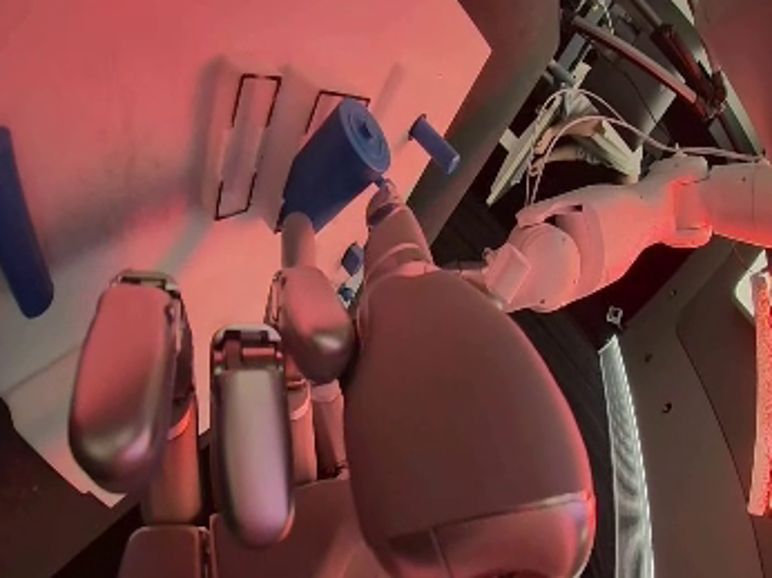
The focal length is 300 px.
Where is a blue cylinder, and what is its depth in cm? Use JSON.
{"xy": [346, 155], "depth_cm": 11.8}
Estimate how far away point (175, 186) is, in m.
0.104
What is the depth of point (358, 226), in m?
0.278
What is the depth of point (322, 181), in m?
0.128
